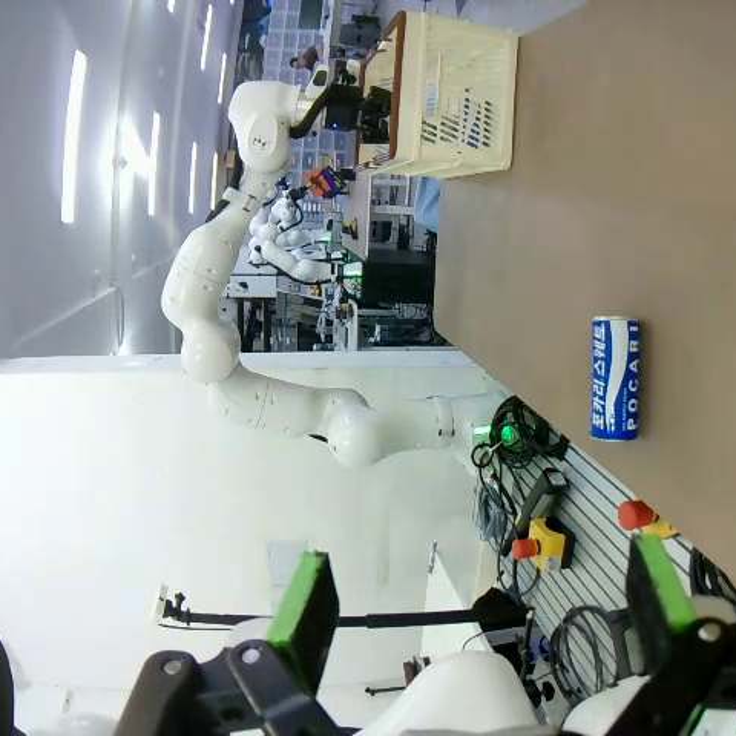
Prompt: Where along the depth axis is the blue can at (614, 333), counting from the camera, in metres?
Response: about 0.564 m

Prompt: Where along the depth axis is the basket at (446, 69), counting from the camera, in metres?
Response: about 0.787 m

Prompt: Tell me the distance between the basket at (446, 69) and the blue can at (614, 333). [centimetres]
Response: about 52.5 cm

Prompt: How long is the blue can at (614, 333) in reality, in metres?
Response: about 0.130 m

